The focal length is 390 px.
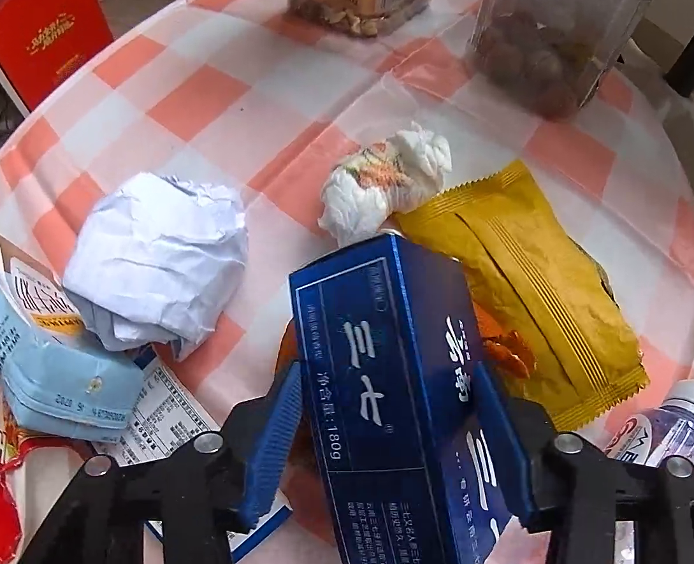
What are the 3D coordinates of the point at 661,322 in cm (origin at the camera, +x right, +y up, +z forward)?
(17.2, -2.4, 16.5)

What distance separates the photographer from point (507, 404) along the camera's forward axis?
0.09 metres

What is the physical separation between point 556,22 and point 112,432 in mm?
299

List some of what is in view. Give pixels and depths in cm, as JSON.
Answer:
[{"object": "crinkled yellow foil packet", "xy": [532, 289], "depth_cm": 15.3}]

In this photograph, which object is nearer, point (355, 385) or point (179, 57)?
point (355, 385)

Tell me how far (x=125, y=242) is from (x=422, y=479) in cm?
11.4

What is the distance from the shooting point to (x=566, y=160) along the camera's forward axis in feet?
0.67

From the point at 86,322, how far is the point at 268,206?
106mm

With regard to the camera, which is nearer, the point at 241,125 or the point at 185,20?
the point at 241,125

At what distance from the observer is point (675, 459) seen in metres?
0.06

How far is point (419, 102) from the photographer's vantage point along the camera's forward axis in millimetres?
216

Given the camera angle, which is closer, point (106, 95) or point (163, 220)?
point (163, 220)

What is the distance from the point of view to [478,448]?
106 millimetres

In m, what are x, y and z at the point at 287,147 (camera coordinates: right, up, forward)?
(-0.034, 0.074, 0.208)

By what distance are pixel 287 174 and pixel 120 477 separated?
0.17 meters

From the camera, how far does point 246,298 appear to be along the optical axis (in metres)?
0.18

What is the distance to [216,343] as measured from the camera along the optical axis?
171mm

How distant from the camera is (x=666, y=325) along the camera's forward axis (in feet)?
0.54
